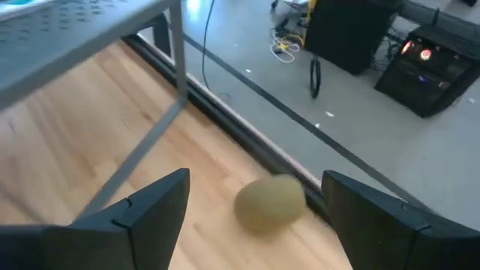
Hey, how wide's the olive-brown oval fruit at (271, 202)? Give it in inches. ~2.1 in.
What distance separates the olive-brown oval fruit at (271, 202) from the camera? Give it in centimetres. ~22.8 cm.
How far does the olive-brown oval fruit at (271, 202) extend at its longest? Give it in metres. ~0.073 m.
